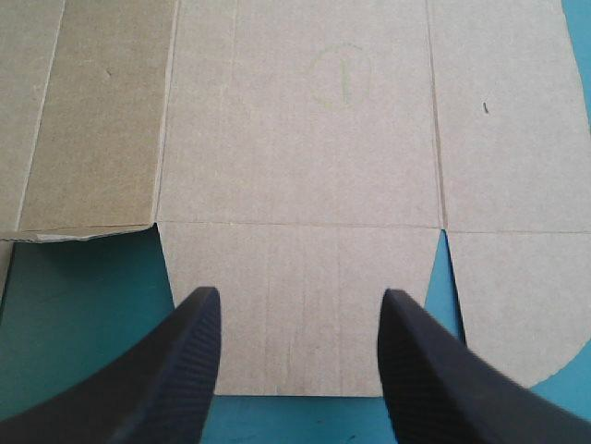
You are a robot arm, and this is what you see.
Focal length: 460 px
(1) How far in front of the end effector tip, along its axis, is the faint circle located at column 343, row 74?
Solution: ~23.4 centimetres.
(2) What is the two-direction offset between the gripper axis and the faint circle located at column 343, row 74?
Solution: Right: 3.2 centimetres, then up: 4.2 centimetres.
